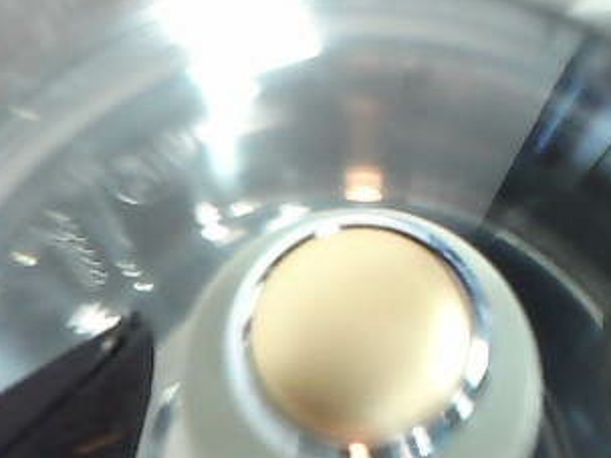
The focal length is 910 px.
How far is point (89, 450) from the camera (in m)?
0.109
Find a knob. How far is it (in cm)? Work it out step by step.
Pixel: (357, 404)
Edge pixels: (277, 407), (447, 265)
Span in the image = sqrt((447 - 277)^2 + (407 - 265)^2) = 222 px
Actual span ≈ 3.9 cm
Distance = focal length * actual span / span in the image = 910 * 3.9 / 222 = 16.0 cm
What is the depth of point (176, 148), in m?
0.261
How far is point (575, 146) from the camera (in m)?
0.272
